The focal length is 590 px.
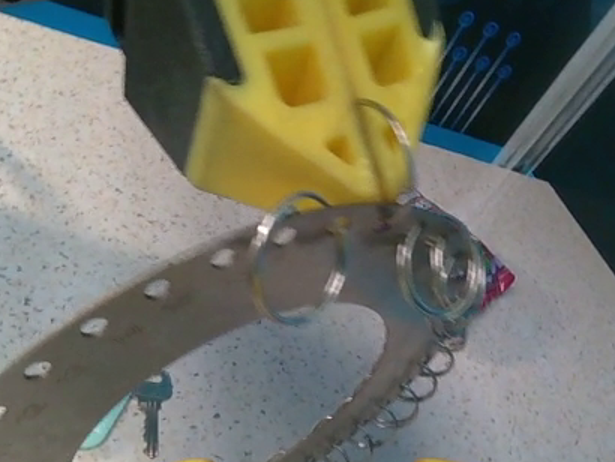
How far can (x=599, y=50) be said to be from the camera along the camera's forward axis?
0.736m

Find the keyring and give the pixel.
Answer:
[108, 348]

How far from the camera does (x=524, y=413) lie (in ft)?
1.428

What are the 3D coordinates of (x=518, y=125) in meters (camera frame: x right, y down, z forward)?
(0.292, -0.146, 0.825)

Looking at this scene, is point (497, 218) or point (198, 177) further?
point (497, 218)

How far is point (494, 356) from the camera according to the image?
18.50 inches

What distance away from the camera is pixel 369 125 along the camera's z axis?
0.360 feet

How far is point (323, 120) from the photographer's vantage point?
10.6 centimetres

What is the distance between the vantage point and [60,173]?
1.328ft

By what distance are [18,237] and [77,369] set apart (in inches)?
11.08

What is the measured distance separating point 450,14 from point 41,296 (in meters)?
0.556

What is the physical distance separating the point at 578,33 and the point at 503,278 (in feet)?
1.283

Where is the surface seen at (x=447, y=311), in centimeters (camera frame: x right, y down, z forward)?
(3.1, 1.8, 12.8)

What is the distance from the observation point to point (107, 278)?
0.357m

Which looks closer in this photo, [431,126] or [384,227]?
[384,227]

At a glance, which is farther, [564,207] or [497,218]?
[564,207]

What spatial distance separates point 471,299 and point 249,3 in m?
0.075

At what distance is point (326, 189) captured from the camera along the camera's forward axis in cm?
10.8
